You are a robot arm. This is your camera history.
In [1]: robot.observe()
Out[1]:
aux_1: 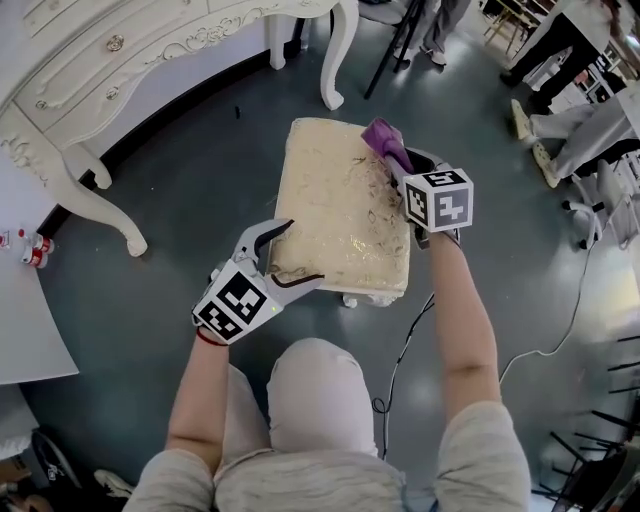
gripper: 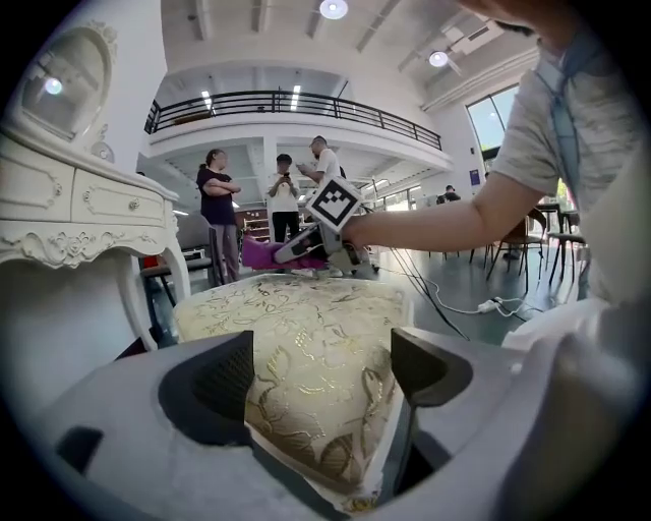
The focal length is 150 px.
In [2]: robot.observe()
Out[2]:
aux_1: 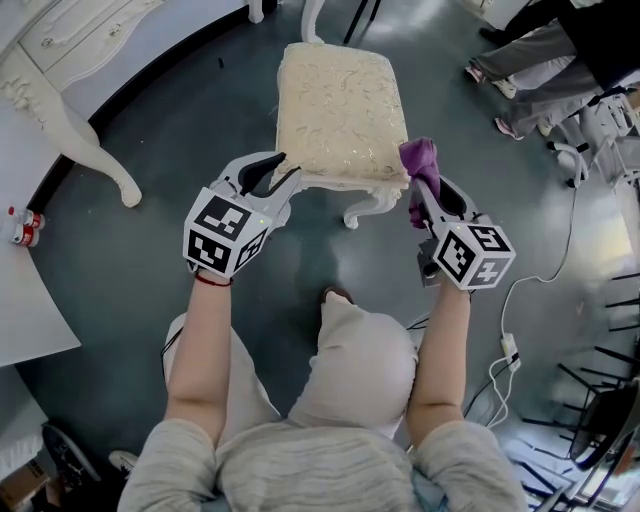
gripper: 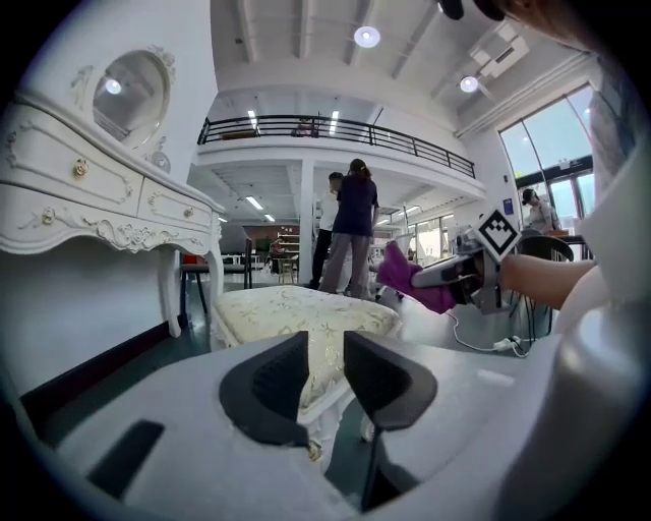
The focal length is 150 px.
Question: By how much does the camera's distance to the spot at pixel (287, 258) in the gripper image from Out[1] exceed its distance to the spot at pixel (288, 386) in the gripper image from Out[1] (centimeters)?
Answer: 21.1 cm.

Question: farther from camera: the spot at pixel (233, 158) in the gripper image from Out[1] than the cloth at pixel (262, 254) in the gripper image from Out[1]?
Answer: Yes.

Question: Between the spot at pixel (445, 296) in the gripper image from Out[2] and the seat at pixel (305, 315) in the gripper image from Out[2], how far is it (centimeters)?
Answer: 22.2 cm.

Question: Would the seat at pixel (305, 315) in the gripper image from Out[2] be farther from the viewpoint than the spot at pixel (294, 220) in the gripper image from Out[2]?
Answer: No.

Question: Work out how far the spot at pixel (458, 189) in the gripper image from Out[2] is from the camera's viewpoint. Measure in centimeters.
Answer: 334.1 cm.

